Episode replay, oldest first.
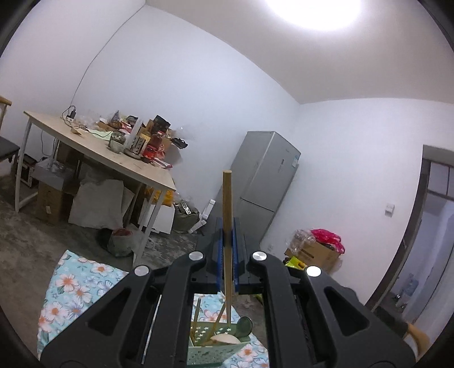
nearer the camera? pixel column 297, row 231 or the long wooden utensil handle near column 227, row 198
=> long wooden utensil handle near column 227, row 198
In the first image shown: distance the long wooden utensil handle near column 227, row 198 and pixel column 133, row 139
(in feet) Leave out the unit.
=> 4.4
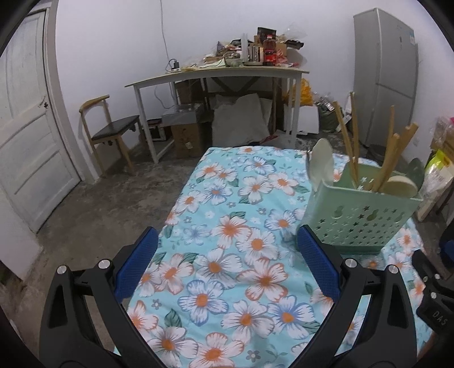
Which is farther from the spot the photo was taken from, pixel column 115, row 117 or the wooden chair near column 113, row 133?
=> pixel column 115, row 117
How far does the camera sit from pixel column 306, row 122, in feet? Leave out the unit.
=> 5.2
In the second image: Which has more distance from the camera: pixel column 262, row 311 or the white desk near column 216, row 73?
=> white desk near column 216, row 73
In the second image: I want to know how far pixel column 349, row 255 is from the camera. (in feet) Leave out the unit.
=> 0.7
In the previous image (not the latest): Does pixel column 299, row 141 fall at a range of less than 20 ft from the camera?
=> yep
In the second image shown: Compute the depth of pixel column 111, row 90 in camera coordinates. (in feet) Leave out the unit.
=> 4.1
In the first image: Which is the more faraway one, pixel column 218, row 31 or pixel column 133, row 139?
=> pixel column 218, row 31
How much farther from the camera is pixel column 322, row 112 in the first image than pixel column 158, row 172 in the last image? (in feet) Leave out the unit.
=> 3.3
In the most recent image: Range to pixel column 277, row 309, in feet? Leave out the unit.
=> 0.6
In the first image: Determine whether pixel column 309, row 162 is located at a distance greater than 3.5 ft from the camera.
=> yep
